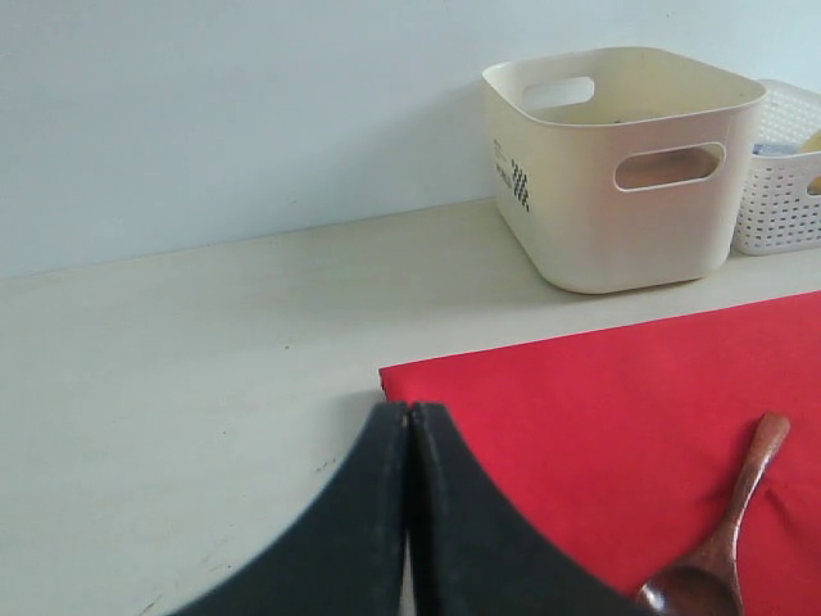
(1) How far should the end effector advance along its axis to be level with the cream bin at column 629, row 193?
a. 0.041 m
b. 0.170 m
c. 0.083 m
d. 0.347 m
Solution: d.
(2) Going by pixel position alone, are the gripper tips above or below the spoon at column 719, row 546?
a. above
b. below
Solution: a.
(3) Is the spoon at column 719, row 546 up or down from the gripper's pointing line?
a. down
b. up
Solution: a.
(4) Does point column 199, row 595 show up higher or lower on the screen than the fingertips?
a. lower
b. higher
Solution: a.
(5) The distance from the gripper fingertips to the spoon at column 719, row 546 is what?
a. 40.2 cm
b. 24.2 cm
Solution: b.
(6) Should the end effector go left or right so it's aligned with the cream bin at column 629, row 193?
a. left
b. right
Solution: b.
